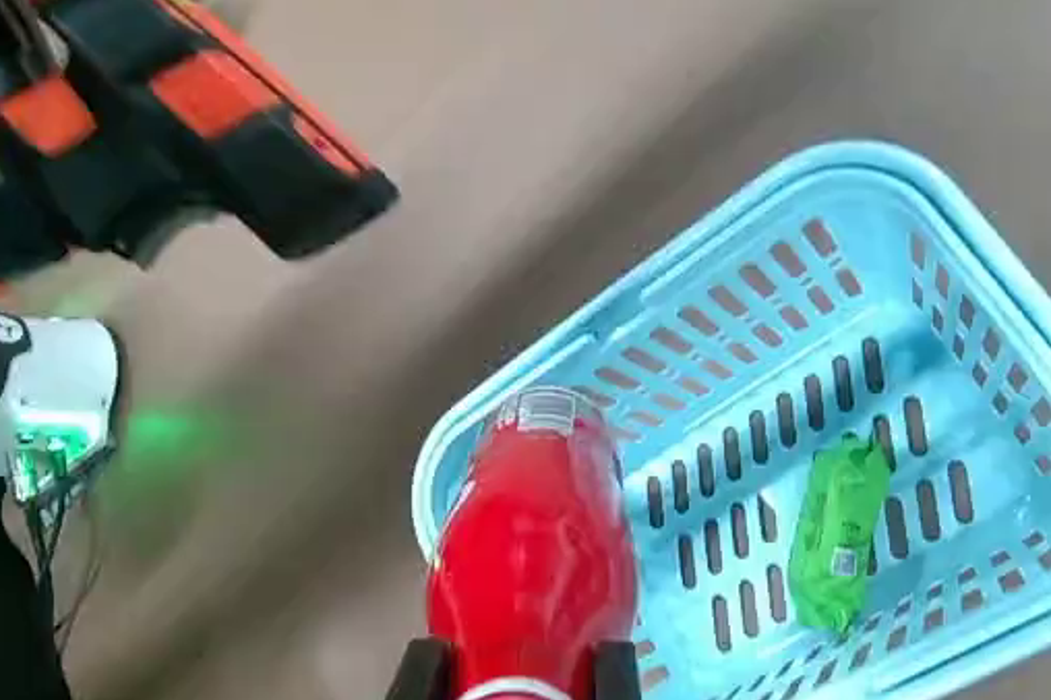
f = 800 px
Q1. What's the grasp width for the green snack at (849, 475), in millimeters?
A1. 44 millimeters

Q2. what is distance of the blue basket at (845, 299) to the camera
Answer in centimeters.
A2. 50.1 centimeters

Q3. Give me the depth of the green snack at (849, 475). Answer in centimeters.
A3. 46.7 centimeters

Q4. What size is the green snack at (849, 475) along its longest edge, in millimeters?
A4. 116 millimeters

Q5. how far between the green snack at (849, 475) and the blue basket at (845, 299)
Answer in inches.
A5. 4.4 inches

